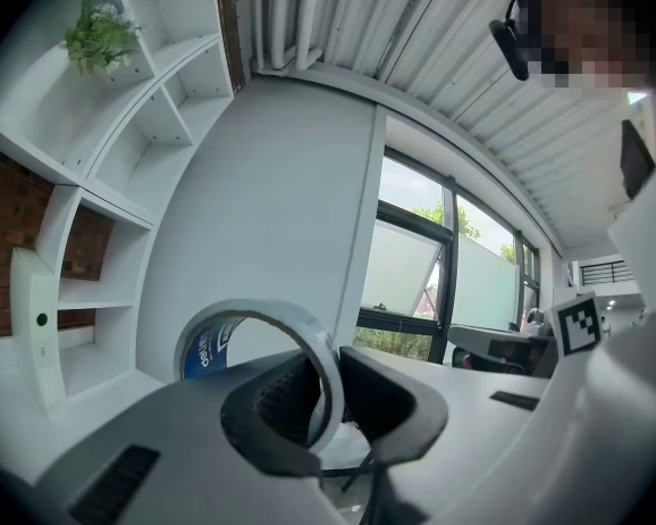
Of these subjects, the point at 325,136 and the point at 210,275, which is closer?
the point at 210,275

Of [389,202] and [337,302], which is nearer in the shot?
[337,302]

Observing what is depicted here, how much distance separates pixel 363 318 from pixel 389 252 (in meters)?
0.59

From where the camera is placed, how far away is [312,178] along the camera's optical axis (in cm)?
90.7

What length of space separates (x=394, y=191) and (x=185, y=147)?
1481 mm

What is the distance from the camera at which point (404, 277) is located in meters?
1.36

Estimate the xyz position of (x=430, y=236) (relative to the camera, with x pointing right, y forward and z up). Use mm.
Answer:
(909, 1375, 226)

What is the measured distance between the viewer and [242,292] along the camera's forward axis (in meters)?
0.76

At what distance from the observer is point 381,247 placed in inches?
52.86

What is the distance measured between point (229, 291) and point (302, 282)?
1.163 feet

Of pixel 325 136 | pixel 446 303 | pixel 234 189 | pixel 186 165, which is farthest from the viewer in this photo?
pixel 446 303

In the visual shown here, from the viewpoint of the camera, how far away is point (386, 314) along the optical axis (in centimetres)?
114.0

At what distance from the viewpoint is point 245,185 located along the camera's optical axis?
2.715 ft

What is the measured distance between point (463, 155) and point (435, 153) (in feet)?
1.02

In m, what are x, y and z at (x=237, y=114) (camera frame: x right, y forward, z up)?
(-0.621, 0.874, 1.019)

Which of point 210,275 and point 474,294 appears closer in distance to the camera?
point 210,275

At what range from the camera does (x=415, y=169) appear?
1.46 m

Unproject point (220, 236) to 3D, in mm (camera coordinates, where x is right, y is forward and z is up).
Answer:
(-536, 771, 128)

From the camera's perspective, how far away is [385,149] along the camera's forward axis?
1401mm

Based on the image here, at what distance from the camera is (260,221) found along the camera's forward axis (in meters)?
0.82

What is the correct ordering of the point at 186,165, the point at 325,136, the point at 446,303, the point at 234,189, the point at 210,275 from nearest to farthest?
the point at 186,165 < the point at 210,275 < the point at 234,189 < the point at 325,136 < the point at 446,303

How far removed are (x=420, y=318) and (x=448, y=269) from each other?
20.77 inches

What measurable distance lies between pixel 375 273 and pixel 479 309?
48.87 inches
